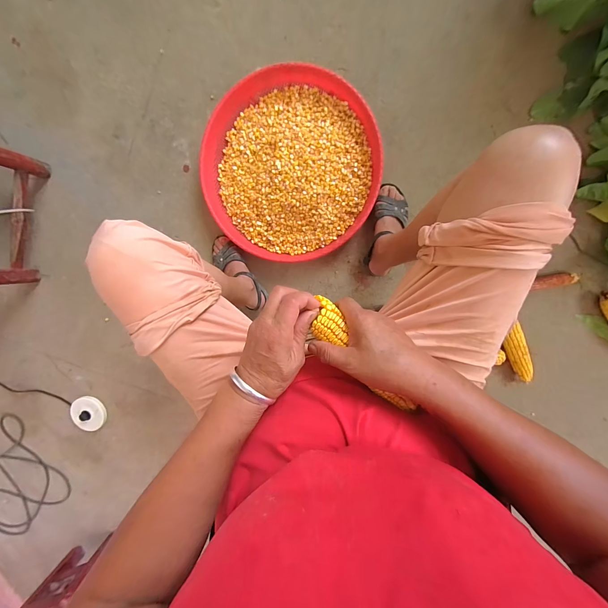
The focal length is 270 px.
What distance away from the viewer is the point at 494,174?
0.977ft

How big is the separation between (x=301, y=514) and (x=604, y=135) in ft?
3.277

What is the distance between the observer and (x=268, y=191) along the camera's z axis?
2.363 feet

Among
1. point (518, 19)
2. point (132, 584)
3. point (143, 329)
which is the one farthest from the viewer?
point (518, 19)

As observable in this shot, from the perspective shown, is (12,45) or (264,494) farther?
(12,45)

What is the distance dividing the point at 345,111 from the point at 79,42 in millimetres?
807

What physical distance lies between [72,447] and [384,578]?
1247 millimetres

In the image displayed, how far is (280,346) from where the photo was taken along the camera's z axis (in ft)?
0.912

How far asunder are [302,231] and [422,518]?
67.3cm

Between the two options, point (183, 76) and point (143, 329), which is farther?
point (183, 76)

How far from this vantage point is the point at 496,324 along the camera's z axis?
0.328 meters

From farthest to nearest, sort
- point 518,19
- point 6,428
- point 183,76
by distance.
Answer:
point 6,428
point 183,76
point 518,19

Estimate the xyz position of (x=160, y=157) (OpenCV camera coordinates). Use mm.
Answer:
(-421, -427, 793)

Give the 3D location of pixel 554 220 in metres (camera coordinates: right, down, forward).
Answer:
(0.264, -0.088, 0.285)

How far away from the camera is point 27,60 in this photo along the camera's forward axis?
2.671 ft

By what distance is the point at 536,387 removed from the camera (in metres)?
0.771

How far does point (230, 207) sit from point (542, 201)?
69.6 centimetres

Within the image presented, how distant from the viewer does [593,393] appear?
2.496 ft

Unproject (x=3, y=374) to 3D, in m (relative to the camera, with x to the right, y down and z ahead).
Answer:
(-1.052, 0.248, 0.949)

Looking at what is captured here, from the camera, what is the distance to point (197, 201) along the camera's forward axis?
2.669 ft

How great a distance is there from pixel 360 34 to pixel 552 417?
3.838ft

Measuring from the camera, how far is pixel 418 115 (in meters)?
0.677

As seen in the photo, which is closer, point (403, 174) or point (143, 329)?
point (143, 329)
